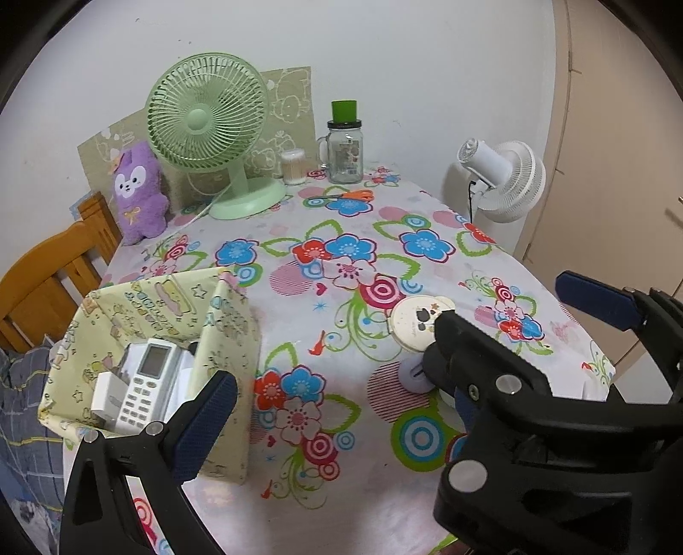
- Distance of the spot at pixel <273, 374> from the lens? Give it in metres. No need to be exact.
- 0.24 m
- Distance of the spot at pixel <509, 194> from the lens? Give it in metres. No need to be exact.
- 0.60 m
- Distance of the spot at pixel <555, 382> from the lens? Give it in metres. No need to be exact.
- 0.20 m
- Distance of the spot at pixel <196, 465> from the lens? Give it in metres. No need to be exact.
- 0.07 m
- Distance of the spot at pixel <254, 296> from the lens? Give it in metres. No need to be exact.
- 0.31 m
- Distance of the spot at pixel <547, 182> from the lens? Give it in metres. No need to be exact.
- 0.85 m
